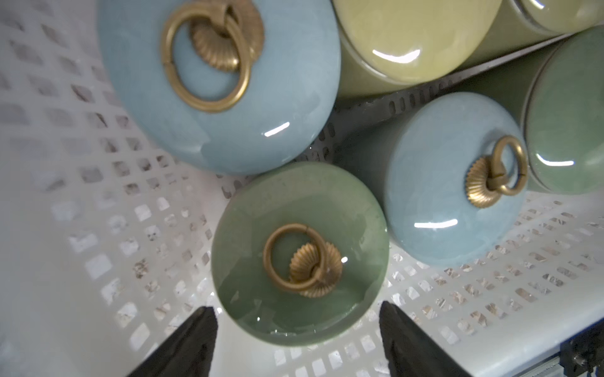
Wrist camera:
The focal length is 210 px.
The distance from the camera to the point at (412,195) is 9.1 cm.
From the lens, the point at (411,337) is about 7.2 cm away.
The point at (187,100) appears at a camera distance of 6.1 cm.
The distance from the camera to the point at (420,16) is 7.3 cm.
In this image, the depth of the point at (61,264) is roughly 6.5 cm.
